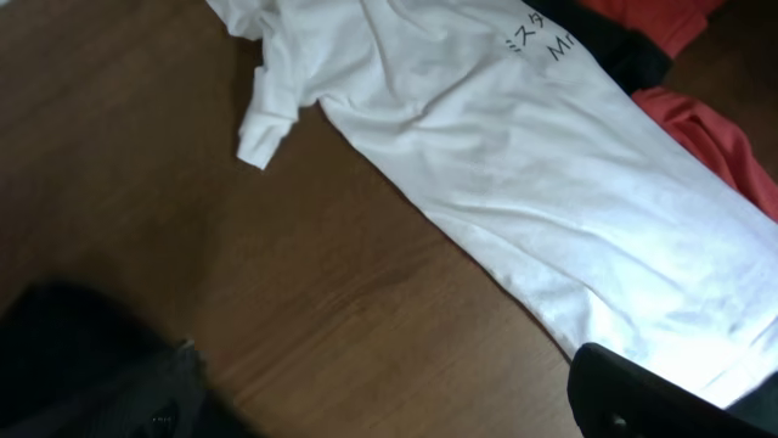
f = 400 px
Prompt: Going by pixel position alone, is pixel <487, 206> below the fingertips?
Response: No.

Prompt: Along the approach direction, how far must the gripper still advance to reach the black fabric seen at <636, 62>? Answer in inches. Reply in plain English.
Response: The approach-axis offset between the TCP and the black fabric seen at <636, 62> is 10.5in.

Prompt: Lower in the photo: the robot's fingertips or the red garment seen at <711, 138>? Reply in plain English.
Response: The robot's fingertips are lower in the photo.

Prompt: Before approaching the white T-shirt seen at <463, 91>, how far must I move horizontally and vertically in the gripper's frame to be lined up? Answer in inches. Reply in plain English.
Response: The sideways and vertical offset from the gripper's axis to the white T-shirt seen at <463, 91> is 2.3in to the right and 1.3in up.

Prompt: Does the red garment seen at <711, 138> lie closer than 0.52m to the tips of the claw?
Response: Yes.

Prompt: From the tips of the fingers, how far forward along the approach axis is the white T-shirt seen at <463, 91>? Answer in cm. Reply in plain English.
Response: The white T-shirt seen at <463, 91> lies ahead of the gripper tips, along the gripper axis, by 25.0cm.

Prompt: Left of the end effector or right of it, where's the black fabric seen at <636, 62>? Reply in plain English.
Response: To line up with the black fabric seen at <636, 62>, the gripper must shift right.

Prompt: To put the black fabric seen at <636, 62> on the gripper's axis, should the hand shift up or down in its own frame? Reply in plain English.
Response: In gripper coordinates, the vertical direction toward the black fabric seen at <636, 62> is up.

